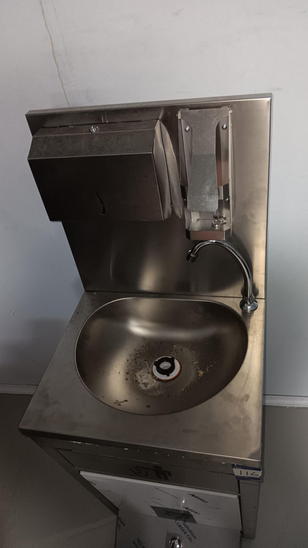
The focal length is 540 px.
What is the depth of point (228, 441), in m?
0.922
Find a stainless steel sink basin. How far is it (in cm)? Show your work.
Pixel: (152, 340)
Edge pixels: (75, 361), (246, 343)
Size in pixels = √((246 - 75)² + (361 - 343)²) = 172 px
True size ≈ 37.1 cm
Depth = focal length · true size / size in pixels = 540 · 37.1 / 172 = 116.5 cm
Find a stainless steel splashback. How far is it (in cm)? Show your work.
Pixel: (166, 237)
Edge pixels: (86, 290), (270, 117)
Size in pixels = √((270 - 86)² + (290 - 117)²) = 253 px
True size ≈ 52.9 cm
Depth = focal length · true size / size in pixels = 540 · 52.9 / 253 = 112.9 cm
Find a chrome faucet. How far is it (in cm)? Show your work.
Pixel: (243, 265)
Edge pixels: (205, 241), (257, 307)
Size in pixels = √((257 - 205)² + (307 - 241)²) = 84 px
True size ≈ 17.2 cm
Depth = focal length · true size / size in pixels = 540 · 17.2 / 84 = 110.6 cm
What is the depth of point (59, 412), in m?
1.011
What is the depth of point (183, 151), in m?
0.999
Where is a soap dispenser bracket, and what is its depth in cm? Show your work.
Pixel: (206, 172)
Edge pixels: (204, 108), (209, 239)
Size in pixels = √((209 - 204)² + (239 - 108)²) = 131 px
True size ≈ 23.4 cm
Depth = focal length · true size / size in pixels = 540 · 23.4 / 131 = 96.5 cm
